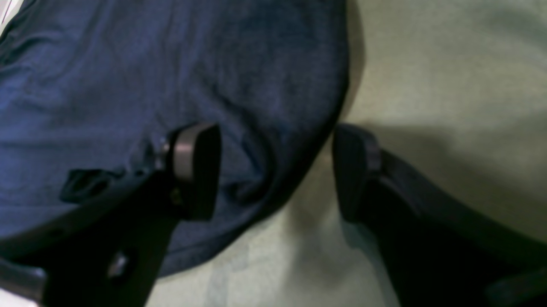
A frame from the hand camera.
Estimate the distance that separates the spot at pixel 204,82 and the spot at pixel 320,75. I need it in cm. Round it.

7

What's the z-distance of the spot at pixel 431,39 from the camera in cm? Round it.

11

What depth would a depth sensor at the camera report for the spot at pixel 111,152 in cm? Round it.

17

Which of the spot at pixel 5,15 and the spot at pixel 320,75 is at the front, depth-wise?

spot at pixel 320,75

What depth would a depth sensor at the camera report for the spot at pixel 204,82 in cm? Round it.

14

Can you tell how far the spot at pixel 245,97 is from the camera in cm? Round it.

13

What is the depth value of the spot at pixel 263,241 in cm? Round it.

13

